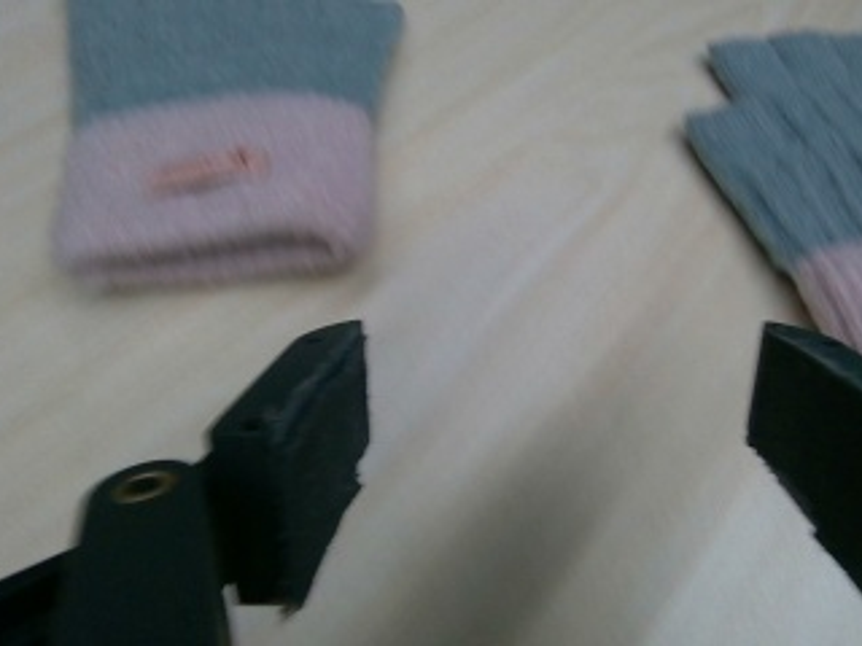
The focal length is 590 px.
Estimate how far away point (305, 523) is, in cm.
7.2
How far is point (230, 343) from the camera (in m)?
0.151
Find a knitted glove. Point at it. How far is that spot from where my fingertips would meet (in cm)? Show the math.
Where the fingertips would meet: pixel (559, 362), depth ≈ 11.4 cm
Knitted glove: pixel (216, 192), depth ≈ 14.7 cm
Ahead = object depth − fingertip depth = 14.7 − 11.4 = 3.3 cm
Right of the fingertips ≈ -8.4 cm
Down from the fingertips ≈ -4.1 cm
Distance = √(ahead² + right² + down²) = √(3.3² + (-8.4)² + (-4.1)²) = 9.9 cm
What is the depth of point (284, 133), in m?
0.160
